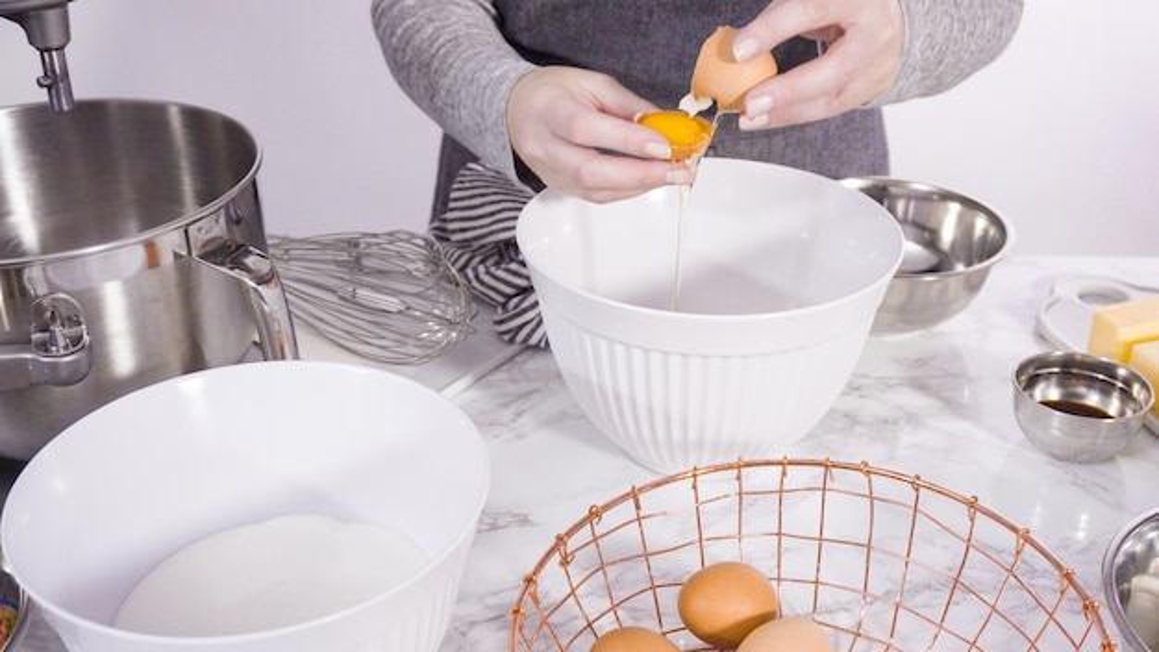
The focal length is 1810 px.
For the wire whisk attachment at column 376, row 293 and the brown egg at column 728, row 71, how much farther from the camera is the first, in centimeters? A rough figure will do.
19
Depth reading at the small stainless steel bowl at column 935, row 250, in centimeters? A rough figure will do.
121
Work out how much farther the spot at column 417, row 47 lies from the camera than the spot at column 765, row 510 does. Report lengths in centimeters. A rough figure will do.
19
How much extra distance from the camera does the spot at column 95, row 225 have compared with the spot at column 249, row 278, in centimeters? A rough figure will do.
15
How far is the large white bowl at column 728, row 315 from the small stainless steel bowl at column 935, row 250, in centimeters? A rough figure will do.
31
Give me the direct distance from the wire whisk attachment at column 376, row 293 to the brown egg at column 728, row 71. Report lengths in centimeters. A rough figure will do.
31
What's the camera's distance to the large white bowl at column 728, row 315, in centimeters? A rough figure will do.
95
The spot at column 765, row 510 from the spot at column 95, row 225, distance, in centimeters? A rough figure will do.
46
